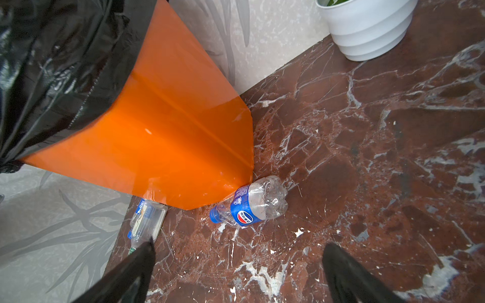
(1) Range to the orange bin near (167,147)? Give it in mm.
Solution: 225 mm or so.
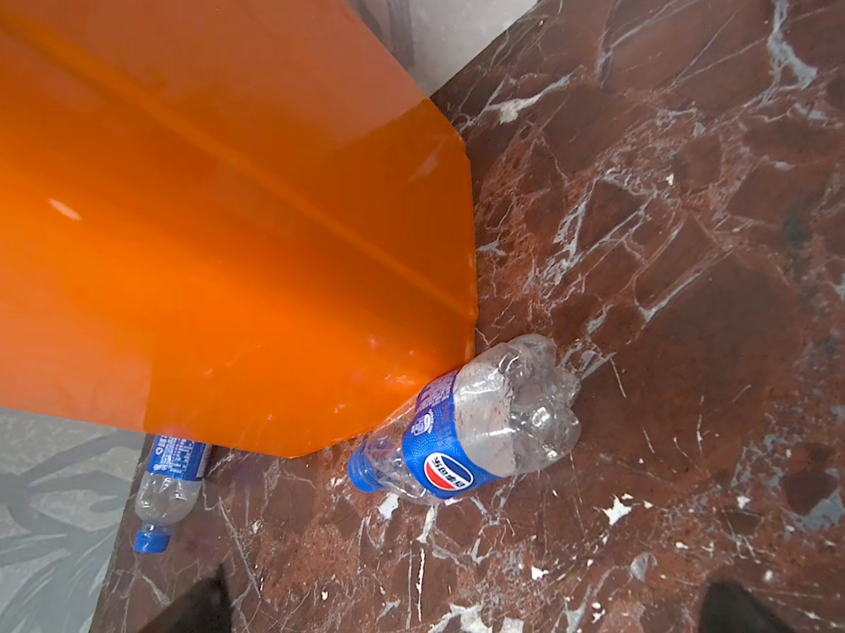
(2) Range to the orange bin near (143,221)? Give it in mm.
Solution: 175 mm or so.
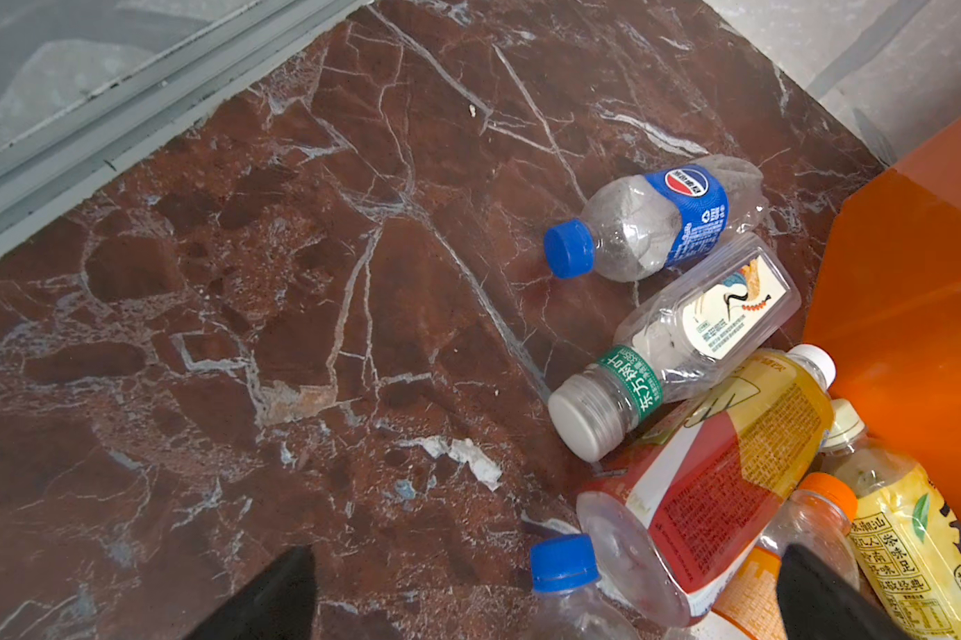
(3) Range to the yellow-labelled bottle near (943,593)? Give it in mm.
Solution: 259 mm or so.
